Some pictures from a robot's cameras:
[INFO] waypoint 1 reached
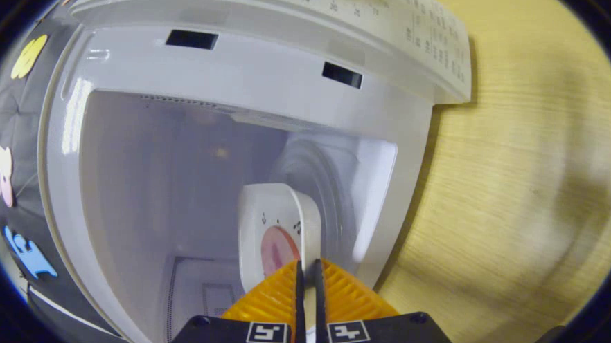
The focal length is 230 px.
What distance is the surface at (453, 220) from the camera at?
12 cm
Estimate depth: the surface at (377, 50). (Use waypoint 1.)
9 cm
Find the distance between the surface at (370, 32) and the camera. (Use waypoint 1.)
7 cm
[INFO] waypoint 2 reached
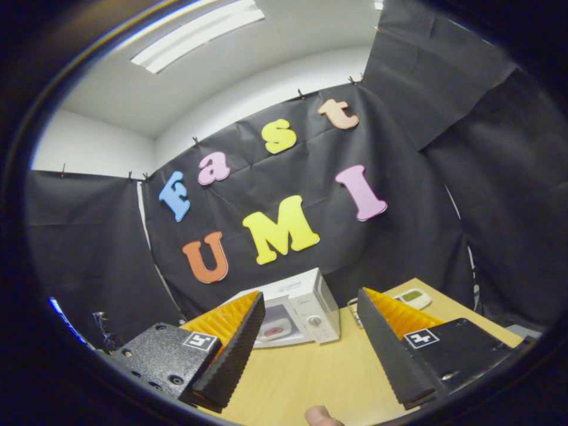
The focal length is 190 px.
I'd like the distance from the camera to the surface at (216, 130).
117 cm
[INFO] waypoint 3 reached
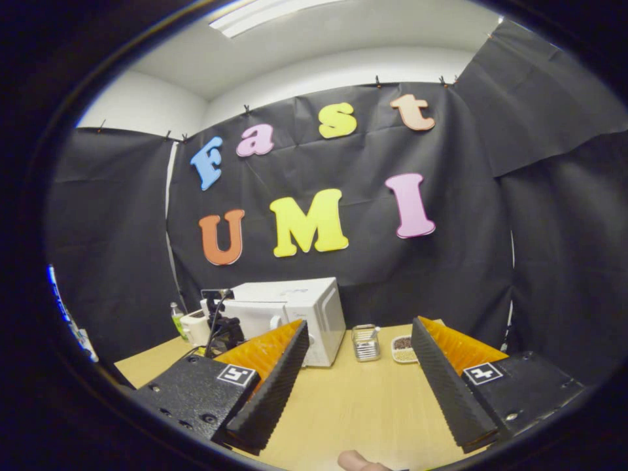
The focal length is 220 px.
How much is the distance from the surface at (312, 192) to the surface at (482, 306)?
98 cm
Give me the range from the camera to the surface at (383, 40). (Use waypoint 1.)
8 cm
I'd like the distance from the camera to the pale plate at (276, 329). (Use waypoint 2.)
60 cm
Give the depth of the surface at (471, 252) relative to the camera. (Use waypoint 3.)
70 cm
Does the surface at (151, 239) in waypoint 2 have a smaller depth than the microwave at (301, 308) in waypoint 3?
no
